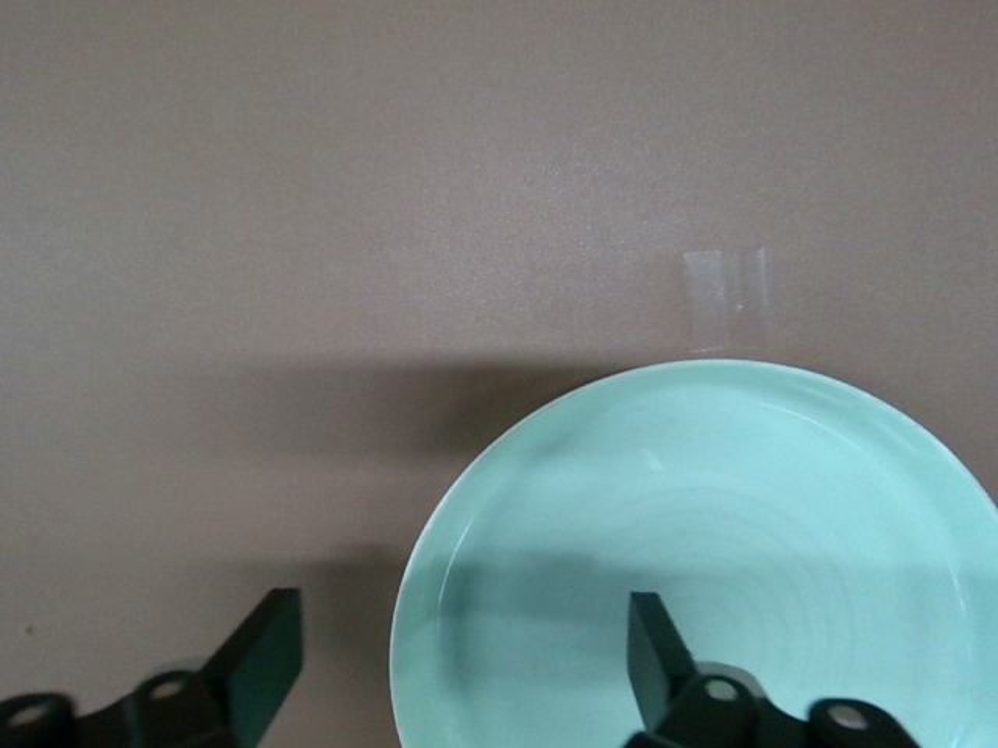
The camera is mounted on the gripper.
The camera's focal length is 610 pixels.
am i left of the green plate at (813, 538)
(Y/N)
Y
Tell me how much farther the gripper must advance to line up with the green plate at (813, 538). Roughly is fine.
The green plate at (813, 538): 1 in.
